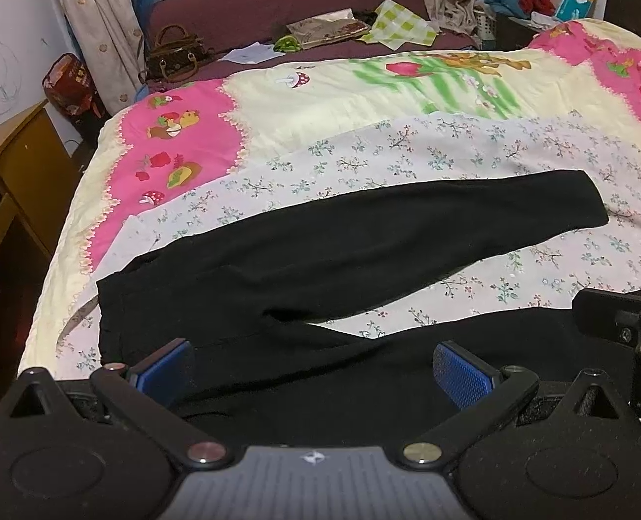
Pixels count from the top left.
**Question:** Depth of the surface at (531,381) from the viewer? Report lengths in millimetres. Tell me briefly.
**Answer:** In this image, the depth of the surface at (531,381) is roughly 81 mm.

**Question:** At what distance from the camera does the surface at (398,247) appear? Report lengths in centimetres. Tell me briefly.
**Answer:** In this image, the depth of the surface at (398,247) is roughly 47.4 cm.

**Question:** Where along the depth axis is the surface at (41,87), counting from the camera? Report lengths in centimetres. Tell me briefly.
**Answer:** From where the picture was taken, the surface at (41,87) is about 135.8 cm away.

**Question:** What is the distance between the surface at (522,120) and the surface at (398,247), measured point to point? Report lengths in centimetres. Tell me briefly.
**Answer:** Measured point to point, the surface at (522,120) and the surface at (398,247) are 46.1 cm apart.

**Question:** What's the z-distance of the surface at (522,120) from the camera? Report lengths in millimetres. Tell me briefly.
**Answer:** The camera is separated from the surface at (522,120) by 646 mm.

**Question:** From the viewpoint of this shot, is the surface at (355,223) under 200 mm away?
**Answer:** no

